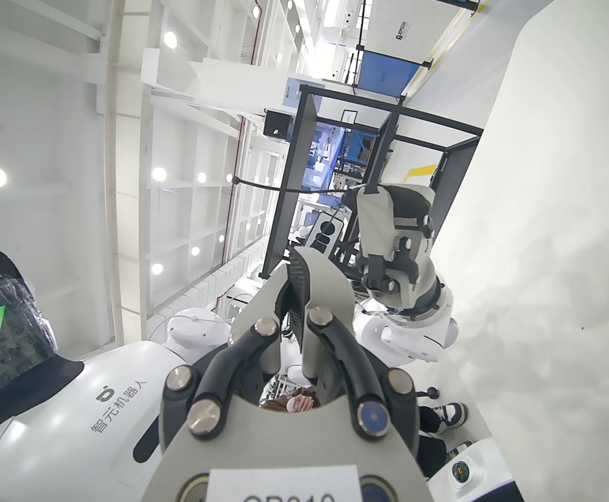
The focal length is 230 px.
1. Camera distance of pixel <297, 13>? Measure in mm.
4142 mm
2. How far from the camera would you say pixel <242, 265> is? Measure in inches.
201.5 in
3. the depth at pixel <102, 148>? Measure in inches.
98.0 in
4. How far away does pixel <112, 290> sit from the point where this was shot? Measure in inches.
114.0 in
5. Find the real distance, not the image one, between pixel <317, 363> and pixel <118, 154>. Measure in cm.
332.0 cm
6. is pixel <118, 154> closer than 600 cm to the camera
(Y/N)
Y
